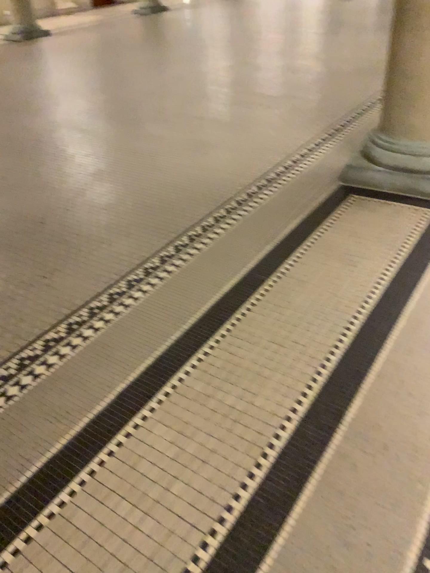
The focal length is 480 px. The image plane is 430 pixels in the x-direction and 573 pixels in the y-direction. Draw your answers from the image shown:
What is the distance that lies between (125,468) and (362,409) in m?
0.78

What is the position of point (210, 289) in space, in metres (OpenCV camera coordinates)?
(-0.02, 0.04, 2.20)

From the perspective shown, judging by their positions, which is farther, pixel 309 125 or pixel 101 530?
pixel 309 125

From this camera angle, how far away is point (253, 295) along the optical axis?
2.14 meters

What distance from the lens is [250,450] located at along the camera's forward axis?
1477 mm

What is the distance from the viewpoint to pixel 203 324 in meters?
1.99

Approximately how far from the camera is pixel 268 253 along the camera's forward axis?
242 cm

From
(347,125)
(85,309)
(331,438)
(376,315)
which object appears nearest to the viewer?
(331,438)

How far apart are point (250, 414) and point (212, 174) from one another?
2135mm

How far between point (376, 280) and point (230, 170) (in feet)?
5.21

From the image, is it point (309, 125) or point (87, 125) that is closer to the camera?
point (309, 125)

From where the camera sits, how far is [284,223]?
267 centimetres

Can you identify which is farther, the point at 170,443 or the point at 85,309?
the point at 85,309

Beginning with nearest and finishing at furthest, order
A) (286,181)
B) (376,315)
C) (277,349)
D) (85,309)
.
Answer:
(277,349) → (376,315) → (85,309) → (286,181)

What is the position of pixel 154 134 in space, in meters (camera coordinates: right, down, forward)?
(-0.52, -1.29, 4.18)

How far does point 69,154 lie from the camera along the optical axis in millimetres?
3891

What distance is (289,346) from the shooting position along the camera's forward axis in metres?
1.85

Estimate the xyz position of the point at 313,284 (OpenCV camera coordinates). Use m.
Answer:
(0.45, 0.02, 2.17)

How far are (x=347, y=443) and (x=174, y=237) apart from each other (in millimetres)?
1521

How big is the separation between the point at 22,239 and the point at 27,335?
0.92 meters

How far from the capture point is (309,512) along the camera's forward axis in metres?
1.29

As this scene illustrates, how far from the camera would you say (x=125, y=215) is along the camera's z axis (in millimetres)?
2916

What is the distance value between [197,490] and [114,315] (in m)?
0.93
